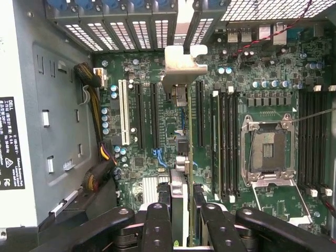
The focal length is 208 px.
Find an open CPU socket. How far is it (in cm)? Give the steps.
Pixel: (268, 150)
Opposite edges: (267, 121), (268, 183)
Size in pixels = √((268 − 267)² + (183 − 121)²) = 62 px
Real size ≈ 8.6 cm
Depth = focal length × real size / size in pixels = 208 × 8.6 / 62 = 28.9 cm
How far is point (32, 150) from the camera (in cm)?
14.6
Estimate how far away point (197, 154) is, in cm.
28.9
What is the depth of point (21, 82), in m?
0.139
